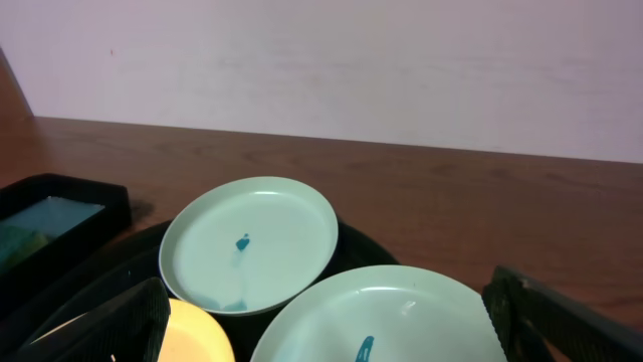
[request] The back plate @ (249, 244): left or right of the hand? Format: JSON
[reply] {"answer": "left"}
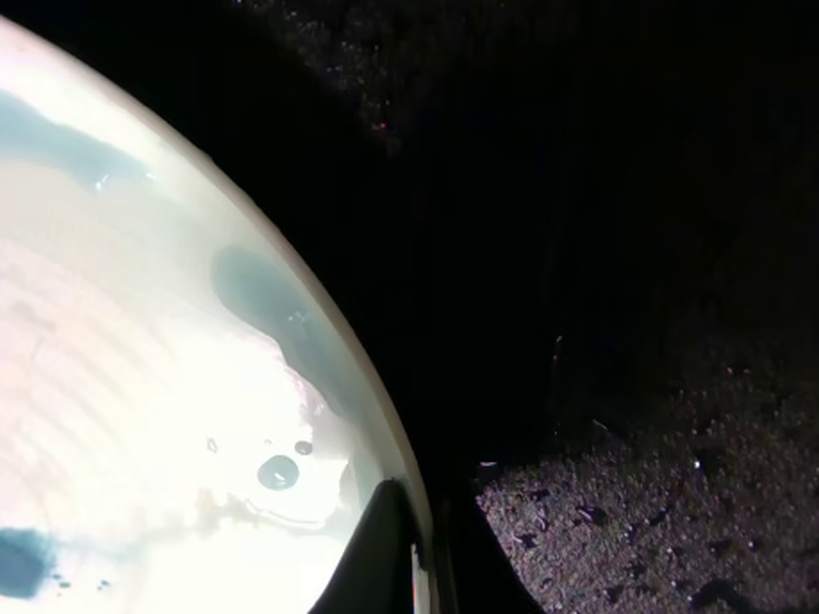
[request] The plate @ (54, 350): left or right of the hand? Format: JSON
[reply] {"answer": "left"}
